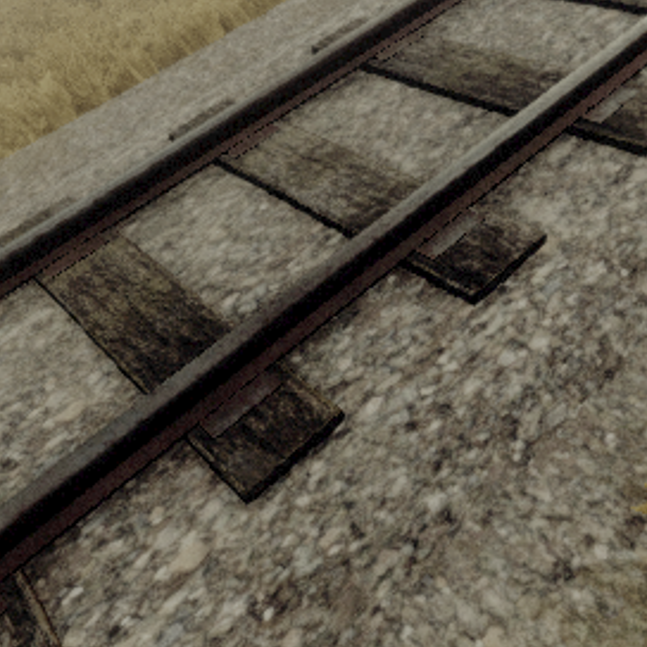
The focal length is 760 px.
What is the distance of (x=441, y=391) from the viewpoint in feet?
9.67

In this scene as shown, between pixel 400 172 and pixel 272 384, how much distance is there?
144cm

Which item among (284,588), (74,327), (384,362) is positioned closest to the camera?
(284,588)

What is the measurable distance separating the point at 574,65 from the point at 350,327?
7.40 ft

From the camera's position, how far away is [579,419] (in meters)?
2.89

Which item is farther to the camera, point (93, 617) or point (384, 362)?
point (384, 362)

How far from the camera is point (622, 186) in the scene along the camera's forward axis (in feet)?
11.5

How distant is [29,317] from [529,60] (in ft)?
10.2

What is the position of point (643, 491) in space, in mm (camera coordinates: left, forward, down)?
(-1073, 2640, 548)

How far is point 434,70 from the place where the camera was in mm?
4517

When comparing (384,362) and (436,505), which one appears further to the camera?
(384,362)

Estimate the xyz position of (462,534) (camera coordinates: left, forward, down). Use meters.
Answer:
(-0.47, 2.69, 0.70)

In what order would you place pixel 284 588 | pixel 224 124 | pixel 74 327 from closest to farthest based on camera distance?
pixel 284 588 → pixel 74 327 → pixel 224 124

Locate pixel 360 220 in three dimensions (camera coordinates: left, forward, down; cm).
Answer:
(-18, 367, -52)

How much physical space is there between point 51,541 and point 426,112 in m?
2.96

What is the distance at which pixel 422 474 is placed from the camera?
9.08 ft

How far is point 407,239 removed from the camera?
11.3ft

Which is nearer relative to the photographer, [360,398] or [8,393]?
[360,398]

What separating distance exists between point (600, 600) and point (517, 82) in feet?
9.34

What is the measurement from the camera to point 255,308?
11.5 ft

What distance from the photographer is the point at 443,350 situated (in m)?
3.05

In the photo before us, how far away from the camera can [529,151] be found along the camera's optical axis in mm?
3709

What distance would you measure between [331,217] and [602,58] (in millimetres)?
1641
